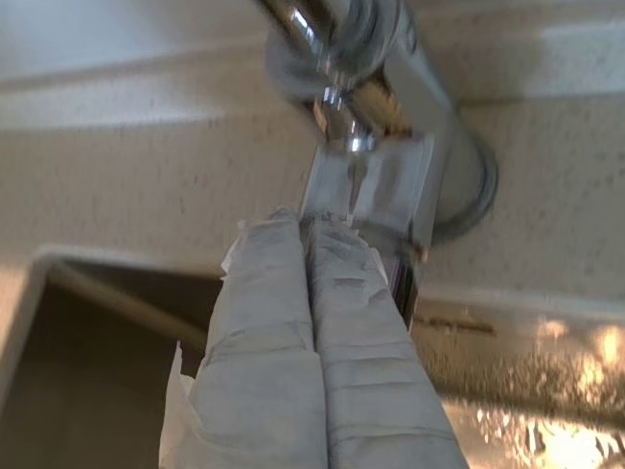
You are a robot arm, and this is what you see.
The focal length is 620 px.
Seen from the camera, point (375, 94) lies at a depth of 7.8in.
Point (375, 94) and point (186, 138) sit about 7.3in from each other.
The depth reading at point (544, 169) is 10.5in.
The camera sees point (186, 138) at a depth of 14.1in.
